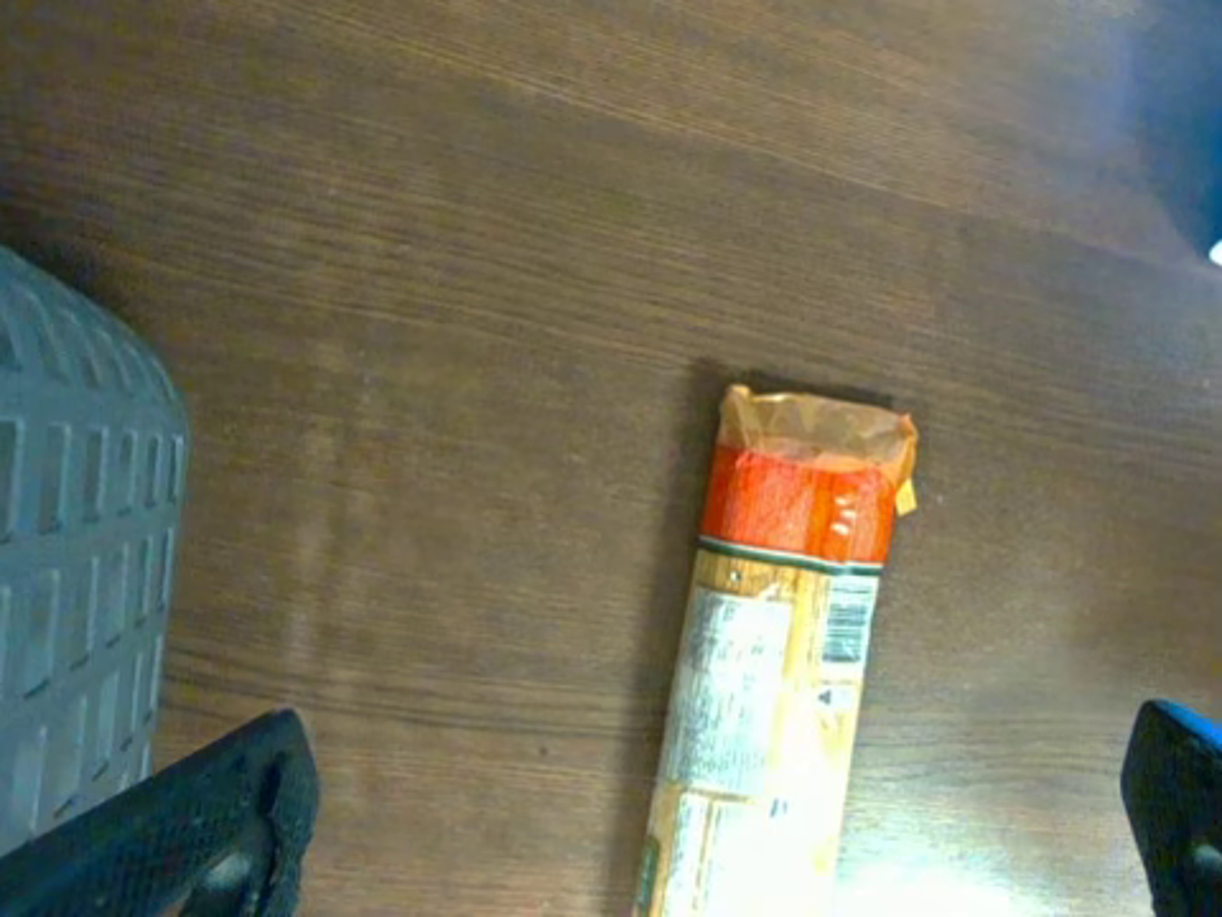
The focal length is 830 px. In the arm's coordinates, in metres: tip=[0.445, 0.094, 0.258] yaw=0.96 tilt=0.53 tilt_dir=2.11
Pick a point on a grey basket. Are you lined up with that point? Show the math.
Grey basket: at (47, 416)
Where the gripper would land: (579, 549)
Gap right in the picture ≈ -0.130 m
Gap up in the picture ≈ 0.043 m
Picture right, in the arm's axes = (cos(yaw), sin(yaw)) = (cos(0.96), sin(0.96)) = (0.574, 0.819)
Picture up, in the arm's axes = (-sin(yaw), cos(yaw)) = (-0.819, 0.574)
Move = gap right × picture right + gap up × picture up = -0.130 × (0.574, 0.819) + 0.043 × (-0.819, 0.574) = (-0.110, -0.082) m
Target = tip + move = (0.445, 0.094) + (-0.110, -0.082) = (0.335, 0.012) m
Distance to move = √((-0.110)² + (-0.082)²) = 0.137 m
Lined up (within 0.02 m)? 0.137 ≥ 0.02, so no
